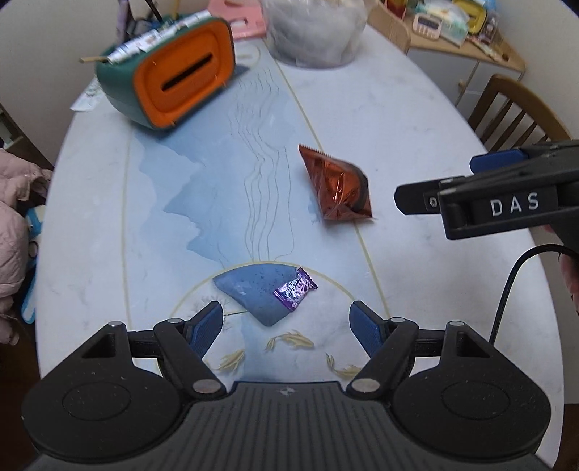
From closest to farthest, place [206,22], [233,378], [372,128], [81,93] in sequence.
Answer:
[233,378] < [206,22] < [372,128] < [81,93]

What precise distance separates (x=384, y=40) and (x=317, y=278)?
631 mm

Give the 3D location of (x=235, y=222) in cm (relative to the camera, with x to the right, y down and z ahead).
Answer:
(-6.1, -2.3, 32.1)

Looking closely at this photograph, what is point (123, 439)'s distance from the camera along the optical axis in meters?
0.04

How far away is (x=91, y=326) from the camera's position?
0.876 ft

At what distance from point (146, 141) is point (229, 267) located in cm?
26.1

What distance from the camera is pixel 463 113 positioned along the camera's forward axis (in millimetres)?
739

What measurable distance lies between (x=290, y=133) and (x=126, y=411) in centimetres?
39.0

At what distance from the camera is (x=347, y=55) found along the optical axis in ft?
1.45

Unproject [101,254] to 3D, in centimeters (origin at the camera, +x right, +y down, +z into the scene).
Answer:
(-24.9, 1.7, 30.4)

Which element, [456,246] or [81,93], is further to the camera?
[81,93]

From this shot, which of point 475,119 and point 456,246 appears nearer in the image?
point 456,246

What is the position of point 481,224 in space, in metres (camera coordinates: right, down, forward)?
(0.077, -0.007, 0.087)

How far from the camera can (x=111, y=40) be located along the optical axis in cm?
50.9

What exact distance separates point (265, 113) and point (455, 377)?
0.42 meters

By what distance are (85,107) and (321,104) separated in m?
0.51

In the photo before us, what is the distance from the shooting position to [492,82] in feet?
1.75

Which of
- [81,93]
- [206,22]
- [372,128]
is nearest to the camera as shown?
[206,22]

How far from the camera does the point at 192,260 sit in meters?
0.30

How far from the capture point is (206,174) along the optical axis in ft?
1.15

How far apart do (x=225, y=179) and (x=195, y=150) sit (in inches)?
3.04

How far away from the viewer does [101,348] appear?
2.87 inches

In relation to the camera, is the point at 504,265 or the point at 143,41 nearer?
the point at 143,41
